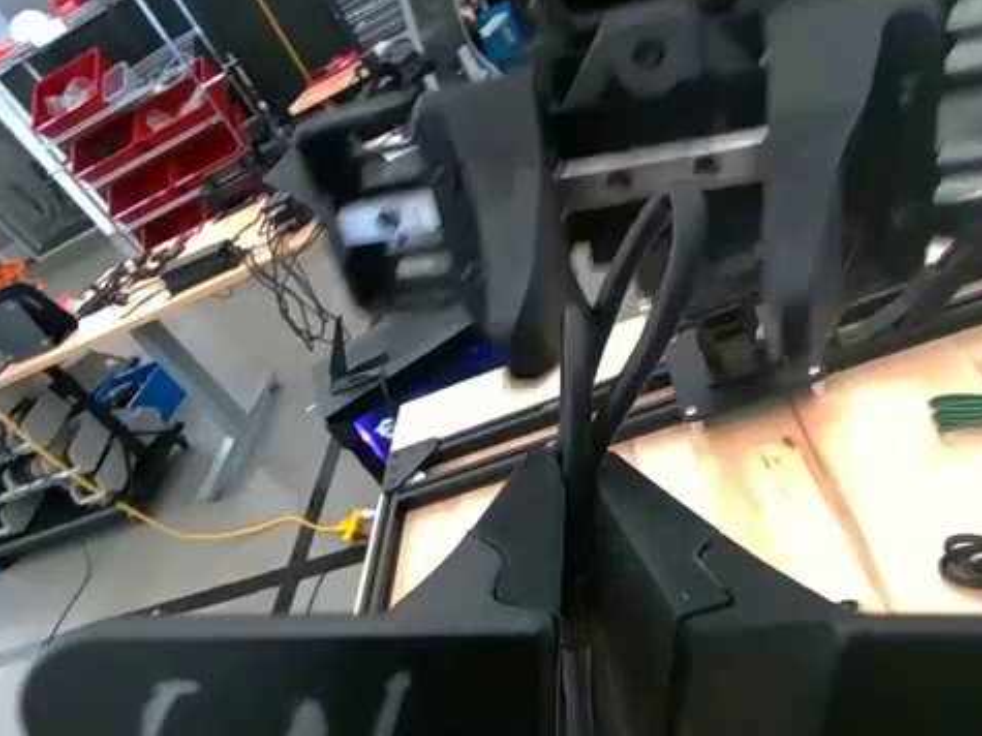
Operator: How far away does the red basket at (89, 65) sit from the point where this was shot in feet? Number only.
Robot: 14.0
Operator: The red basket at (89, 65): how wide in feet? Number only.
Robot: 1.8
